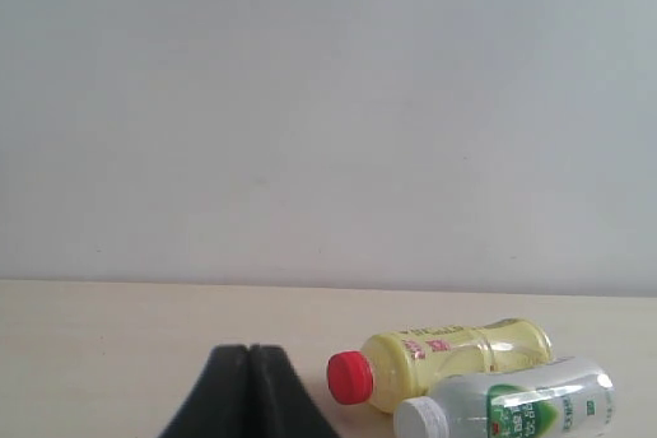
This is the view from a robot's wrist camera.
Input: From the camera, which is not to the right of the other, the red cap at (x=349, y=377) or the white bottle at (x=474, y=419)? Answer in JSON.
Output: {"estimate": "the red cap"}
Input: If a robot misplaced the red cap at (x=349, y=377) onto the white bottle at (x=474, y=419)'s location, which direction in the image fixes it, right or left? Answer in JSON.
Output: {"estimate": "left"}
